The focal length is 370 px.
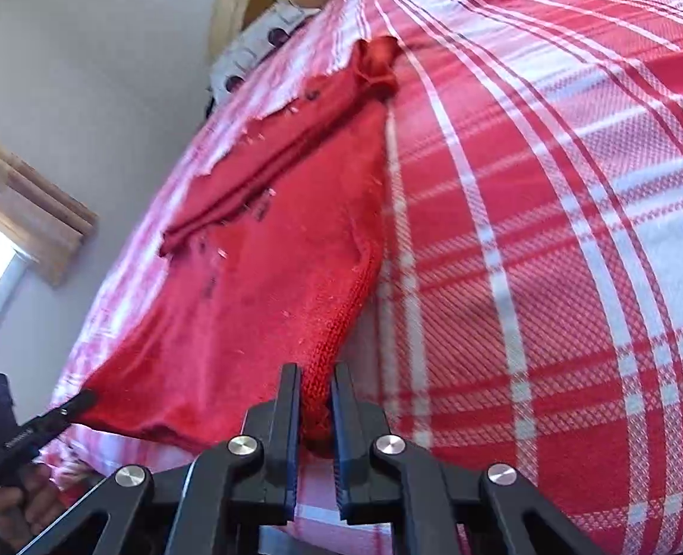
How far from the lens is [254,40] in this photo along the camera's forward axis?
50.60 inches

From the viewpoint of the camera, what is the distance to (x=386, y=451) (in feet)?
0.247

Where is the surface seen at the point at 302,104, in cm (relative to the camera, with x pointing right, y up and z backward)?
(-5.0, 23.5, -46.1)

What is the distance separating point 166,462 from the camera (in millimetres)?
236

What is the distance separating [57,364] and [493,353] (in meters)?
1.857

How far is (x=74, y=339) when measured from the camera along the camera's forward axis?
1.398m

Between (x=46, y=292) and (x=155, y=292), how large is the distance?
4.729ft

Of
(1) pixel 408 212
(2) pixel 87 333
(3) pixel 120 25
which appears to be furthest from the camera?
(3) pixel 120 25

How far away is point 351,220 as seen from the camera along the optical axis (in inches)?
8.32

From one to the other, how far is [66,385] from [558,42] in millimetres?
945

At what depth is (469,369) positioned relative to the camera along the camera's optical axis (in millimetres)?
136

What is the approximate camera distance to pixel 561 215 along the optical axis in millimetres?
136

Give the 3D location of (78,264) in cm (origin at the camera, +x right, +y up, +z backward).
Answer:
(-129.5, 6.6, -148.4)

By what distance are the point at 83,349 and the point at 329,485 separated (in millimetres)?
734

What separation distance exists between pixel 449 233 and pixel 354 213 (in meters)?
0.060

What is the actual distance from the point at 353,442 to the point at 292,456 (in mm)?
15

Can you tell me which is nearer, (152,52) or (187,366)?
(187,366)

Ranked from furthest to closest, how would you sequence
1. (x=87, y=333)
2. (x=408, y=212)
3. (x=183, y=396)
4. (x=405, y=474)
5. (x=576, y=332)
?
(x=87, y=333)
(x=183, y=396)
(x=408, y=212)
(x=576, y=332)
(x=405, y=474)

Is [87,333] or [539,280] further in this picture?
[87,333]

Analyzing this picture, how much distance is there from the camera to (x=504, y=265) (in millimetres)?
146

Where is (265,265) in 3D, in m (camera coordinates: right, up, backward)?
(-0.055, 0.008, -0.262)

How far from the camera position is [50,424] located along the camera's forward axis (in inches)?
10.13

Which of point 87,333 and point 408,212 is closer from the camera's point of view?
point 408,212
